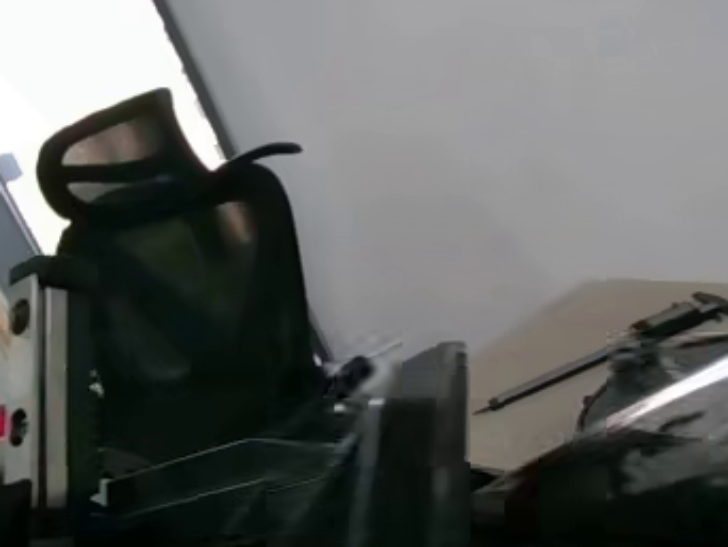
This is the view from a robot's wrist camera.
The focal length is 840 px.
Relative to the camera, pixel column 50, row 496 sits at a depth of 13.9 centimeters.
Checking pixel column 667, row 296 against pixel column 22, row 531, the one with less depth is pixel column 22, row 531.
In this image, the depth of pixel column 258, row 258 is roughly 105.2 centimeters.
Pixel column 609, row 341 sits 69.8 centimeters from the camera.
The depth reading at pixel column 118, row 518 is 14.0 centimeters.
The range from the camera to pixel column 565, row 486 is 7.2 centimeters.
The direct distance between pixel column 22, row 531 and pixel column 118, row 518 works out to 1.4 centimeters.
